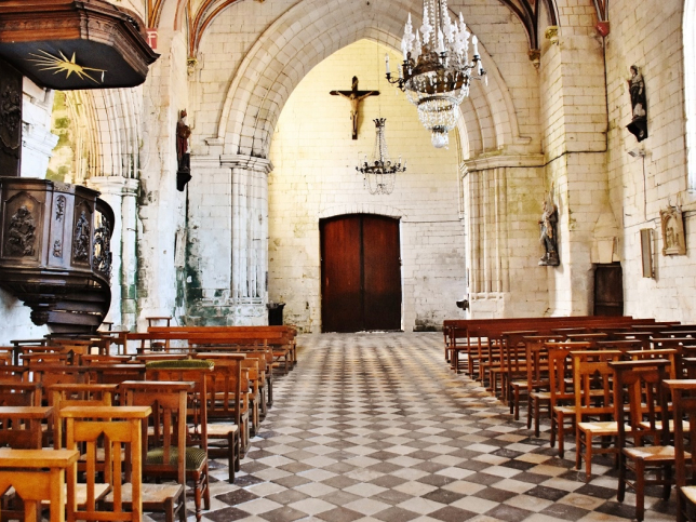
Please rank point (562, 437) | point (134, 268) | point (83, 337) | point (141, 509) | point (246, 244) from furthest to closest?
point (246, 244), point (134, 268), point (83, 337), point (562, 437), point (141, 509)

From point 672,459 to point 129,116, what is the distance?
379 inches

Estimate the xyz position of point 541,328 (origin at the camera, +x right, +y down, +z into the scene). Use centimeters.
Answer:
(283, 98, 856)

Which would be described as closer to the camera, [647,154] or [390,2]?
[647,154]

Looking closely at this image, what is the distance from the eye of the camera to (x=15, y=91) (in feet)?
20.2

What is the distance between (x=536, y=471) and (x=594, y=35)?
1025 cm

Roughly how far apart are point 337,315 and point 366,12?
28.6 feet

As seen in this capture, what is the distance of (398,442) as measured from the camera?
471cm

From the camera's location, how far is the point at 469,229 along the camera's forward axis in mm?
13534

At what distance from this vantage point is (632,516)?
312cm

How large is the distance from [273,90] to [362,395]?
351 inches

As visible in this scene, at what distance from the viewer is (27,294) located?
5.78 meters

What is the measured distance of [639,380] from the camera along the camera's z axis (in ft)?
10.8

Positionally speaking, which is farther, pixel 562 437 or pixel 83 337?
pixel 83 337

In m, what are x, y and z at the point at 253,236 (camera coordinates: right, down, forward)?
(-2.18, -0.57, 13.27)

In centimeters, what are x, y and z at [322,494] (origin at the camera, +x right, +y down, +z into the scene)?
(-16, 142, 351)

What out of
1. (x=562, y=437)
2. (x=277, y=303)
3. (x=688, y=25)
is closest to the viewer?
(x=562, y=437)

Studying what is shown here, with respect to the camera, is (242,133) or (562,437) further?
(242,133)

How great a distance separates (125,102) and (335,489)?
8486 mm

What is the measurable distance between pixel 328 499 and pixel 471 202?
35.5ft

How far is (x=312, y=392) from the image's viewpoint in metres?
7.11

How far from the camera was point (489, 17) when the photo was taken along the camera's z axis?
13.3 m

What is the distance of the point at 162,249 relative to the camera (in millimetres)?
10816
